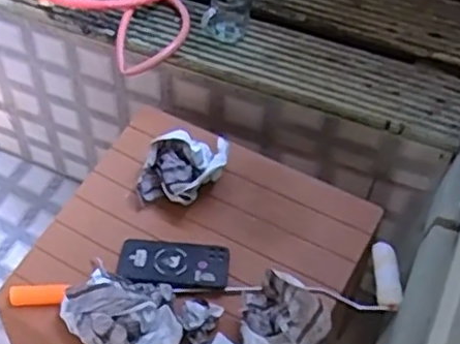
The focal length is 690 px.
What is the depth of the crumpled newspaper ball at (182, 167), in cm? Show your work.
Opposite edges: (142, 166), (225, 166)
Actual size ≈ 13.7 cm
Size in the image = 225 - 142 = 83 px
Distance = focal length × actual size / size in the image = 690 × 13.7 / 83 = 113.9 cm
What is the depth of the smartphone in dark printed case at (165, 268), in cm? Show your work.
Opposite edges: (117, 262), (228, 270)
Actual size ≈ 17.4 cm
Size in the image = √((228 - 117)² + (270 - 262)²) = 111 px
Distance = focal length × actual size / size in the image = 690 × 17.4 / 111 = 108.2 cm
